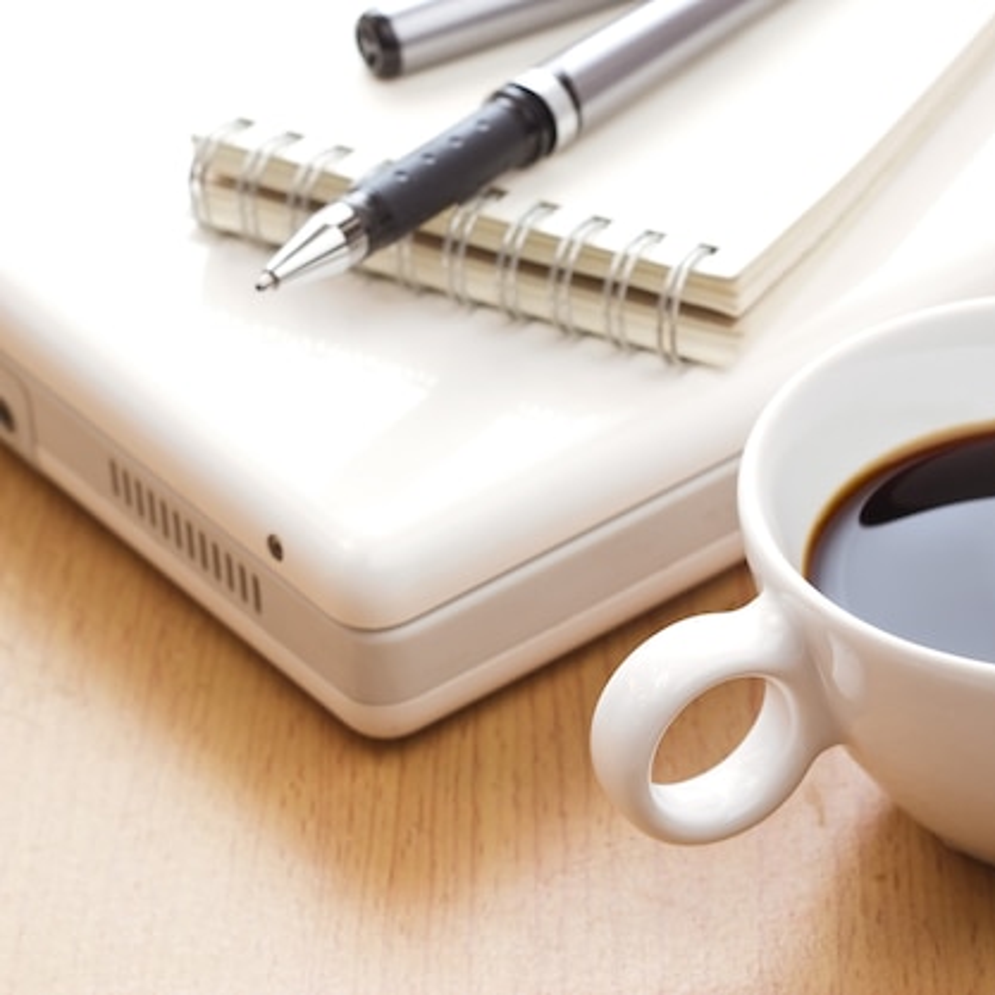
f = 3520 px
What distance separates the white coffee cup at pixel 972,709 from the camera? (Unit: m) 0.455
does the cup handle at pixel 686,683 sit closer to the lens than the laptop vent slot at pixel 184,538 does Yes
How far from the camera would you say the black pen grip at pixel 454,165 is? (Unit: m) 0.577
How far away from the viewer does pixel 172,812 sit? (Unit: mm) 530
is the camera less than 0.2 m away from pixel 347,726 No
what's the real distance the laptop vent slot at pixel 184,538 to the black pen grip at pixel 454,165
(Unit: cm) 7.5
